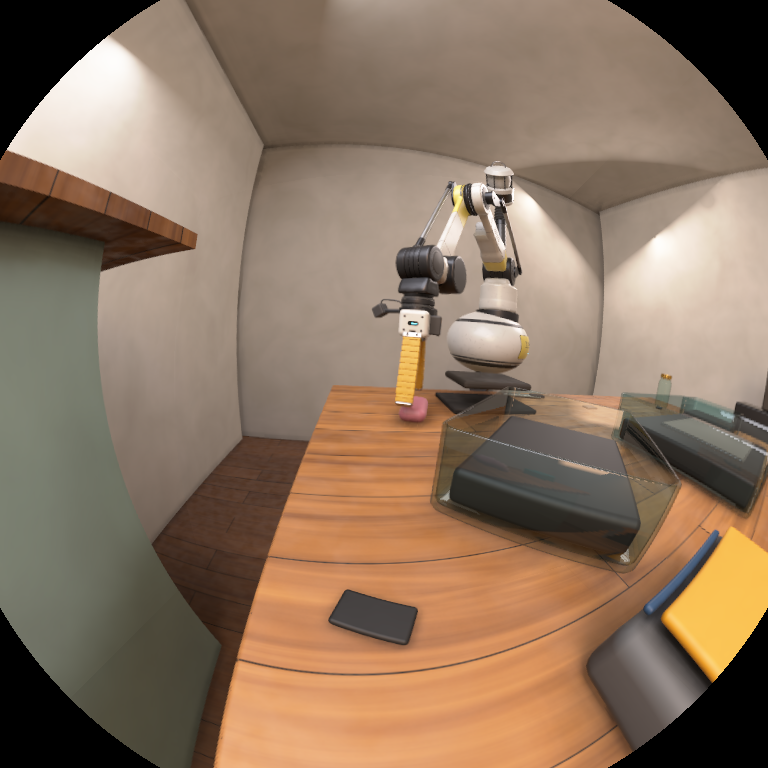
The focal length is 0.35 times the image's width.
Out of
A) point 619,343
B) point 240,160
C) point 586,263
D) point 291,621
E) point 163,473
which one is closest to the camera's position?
point 291,621

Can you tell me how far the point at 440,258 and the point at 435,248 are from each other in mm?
22

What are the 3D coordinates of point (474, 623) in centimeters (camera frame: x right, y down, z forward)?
(5.7, 15.1, 11.4)

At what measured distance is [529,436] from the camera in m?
0.313

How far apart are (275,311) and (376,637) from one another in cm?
198.8

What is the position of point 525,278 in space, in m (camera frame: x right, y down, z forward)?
(1.183, -0.882, 1.906)

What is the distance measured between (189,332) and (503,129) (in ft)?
7.826

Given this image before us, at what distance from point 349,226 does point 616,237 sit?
8.276ft

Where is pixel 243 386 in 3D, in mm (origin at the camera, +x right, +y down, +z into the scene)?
(-1095, 19, 1894)

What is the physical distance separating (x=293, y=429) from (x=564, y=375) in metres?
2.456

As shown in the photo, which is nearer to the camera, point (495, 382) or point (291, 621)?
point (291, 621)

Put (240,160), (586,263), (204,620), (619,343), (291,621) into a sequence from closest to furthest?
(291,621)
(204,620)
(240,160)
(619,343)
(586,263)

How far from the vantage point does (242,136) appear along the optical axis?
1073mm

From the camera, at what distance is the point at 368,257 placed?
5.839 ft

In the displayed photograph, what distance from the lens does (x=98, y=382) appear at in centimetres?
24.6

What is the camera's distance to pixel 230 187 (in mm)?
1198

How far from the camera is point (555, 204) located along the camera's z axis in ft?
5.794

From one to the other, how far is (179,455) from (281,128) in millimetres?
2290

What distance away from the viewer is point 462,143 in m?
1.404

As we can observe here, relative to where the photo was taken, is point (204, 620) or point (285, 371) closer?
point (204, 620)

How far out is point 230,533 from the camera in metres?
0.947

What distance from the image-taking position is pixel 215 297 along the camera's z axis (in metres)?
1.369

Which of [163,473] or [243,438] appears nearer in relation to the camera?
[163,473]
